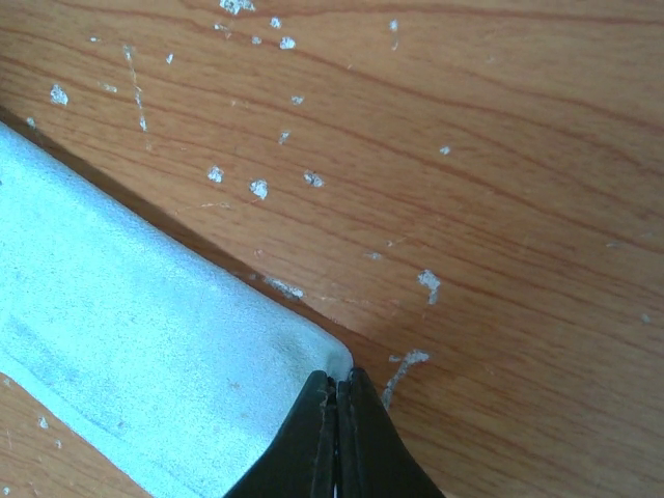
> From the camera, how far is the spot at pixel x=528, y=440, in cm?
8.8 centimetres
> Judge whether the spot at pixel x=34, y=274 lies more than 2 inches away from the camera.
yes
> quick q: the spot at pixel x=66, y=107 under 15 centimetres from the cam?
yes
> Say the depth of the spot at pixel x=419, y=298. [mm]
91 millimetres
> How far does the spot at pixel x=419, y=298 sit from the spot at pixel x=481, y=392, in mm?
25 millimetres
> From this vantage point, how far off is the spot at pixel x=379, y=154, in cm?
9.0 centimetres
